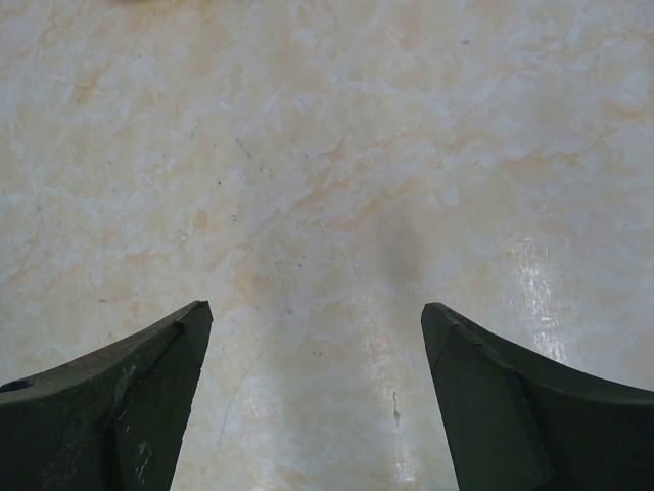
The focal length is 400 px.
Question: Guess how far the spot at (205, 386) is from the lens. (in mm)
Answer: The spot at (205, 386) sits about 363mm away.

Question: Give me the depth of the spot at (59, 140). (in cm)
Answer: 42.7cm from the camera.

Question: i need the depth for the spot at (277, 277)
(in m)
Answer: 0.346m.

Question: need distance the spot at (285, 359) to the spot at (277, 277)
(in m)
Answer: Roughly 0.070m in a straight line.

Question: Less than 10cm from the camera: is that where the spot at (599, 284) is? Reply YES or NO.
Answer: NO

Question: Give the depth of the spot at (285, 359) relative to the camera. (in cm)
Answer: Estimated at 34.1cm.

